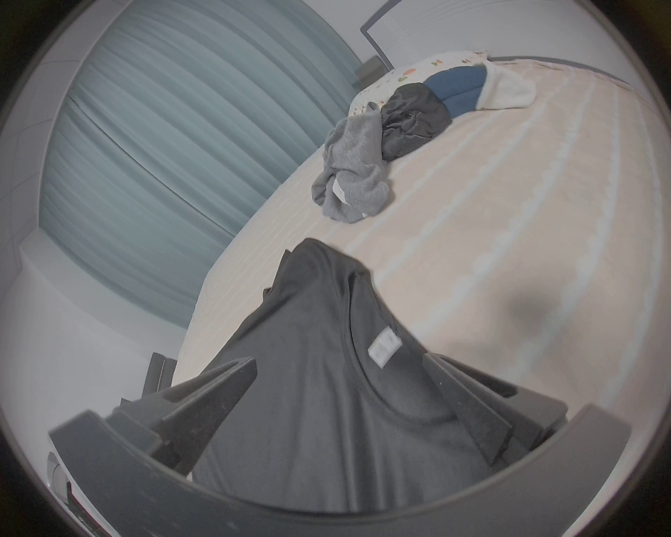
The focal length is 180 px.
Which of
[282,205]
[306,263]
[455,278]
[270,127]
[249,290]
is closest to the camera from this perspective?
[455,278]

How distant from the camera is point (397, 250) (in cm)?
20.9

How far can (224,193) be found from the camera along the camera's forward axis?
123.5 centimetres

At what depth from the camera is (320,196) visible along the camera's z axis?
39.4 centimetres

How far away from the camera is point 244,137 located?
1.05 meters

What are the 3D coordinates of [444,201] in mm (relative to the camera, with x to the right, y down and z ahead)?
(136, -83, 197)

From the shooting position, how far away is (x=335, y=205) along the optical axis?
0.31m

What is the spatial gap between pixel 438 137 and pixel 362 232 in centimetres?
25.1

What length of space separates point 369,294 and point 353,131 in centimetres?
26.5

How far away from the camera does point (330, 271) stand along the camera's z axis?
0.24 metres

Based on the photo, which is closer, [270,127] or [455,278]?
[455,278]

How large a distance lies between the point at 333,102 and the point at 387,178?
136.4 centimetres

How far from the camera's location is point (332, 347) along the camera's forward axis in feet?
0.62

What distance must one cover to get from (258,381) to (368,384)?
18.4 cm

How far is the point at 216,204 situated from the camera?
126.6cm

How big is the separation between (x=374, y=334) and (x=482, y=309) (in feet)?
0.32

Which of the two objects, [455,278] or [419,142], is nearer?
[455,278]

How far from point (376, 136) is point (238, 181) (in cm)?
131.4

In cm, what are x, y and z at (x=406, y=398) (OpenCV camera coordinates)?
(5.7, 10.4, 12.1)

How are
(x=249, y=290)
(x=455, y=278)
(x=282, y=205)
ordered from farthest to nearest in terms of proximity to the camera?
(x=282, y=205)
(x=249, y=290)
(x=455, y=278)

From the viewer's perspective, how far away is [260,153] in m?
1.16

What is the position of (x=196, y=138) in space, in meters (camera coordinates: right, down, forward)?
(-1.006, -0.940, 0.930)

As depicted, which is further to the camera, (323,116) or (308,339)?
(323,116)
